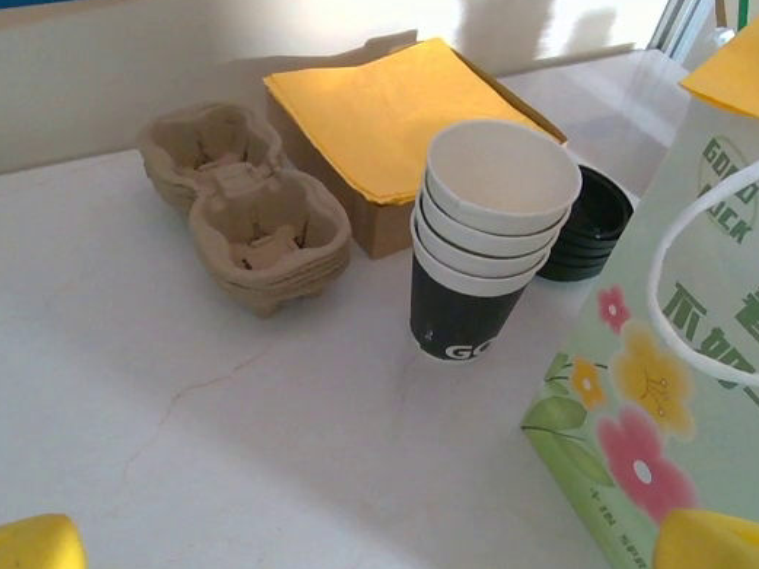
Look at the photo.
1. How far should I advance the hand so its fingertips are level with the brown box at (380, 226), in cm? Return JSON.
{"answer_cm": 38.1}
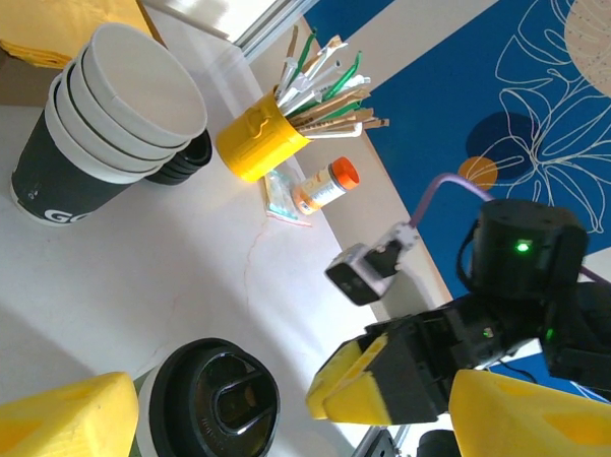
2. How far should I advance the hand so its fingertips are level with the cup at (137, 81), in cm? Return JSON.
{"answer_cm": 19.9}
